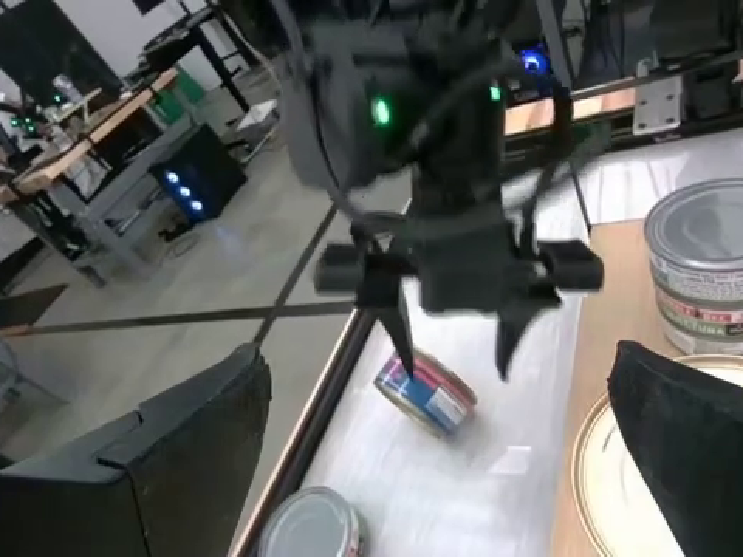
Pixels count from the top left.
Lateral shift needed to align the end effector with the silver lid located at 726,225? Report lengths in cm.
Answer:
right: 19.1
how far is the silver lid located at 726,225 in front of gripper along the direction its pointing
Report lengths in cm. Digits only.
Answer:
19.9
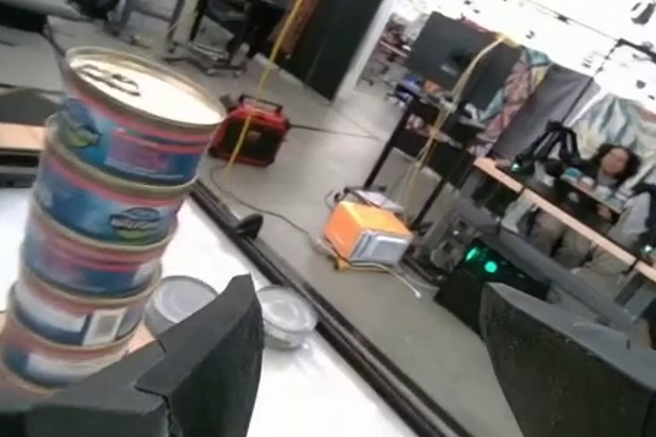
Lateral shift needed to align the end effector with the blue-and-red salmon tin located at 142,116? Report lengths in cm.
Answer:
left: 11.0
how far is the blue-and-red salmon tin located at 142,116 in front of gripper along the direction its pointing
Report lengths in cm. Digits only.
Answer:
14.7
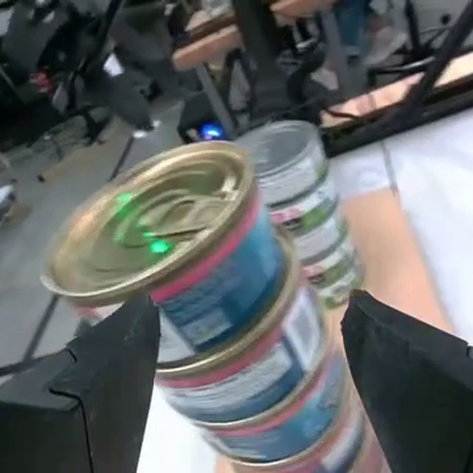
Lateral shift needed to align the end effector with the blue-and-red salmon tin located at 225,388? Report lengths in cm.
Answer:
left: 0.5
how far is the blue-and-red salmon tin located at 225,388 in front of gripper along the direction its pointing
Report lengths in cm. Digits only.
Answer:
3.6
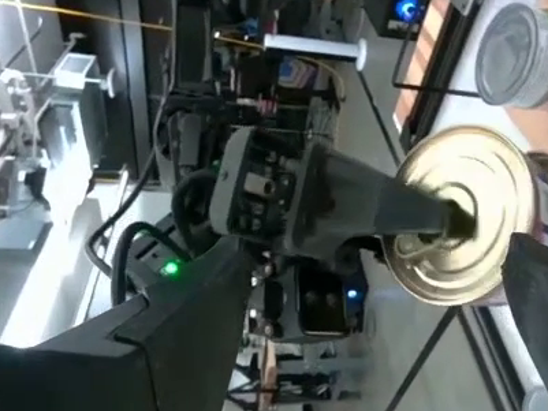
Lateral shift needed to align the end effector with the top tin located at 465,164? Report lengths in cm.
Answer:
right: 5.4
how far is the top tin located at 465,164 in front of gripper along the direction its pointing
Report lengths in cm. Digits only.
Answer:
11.3
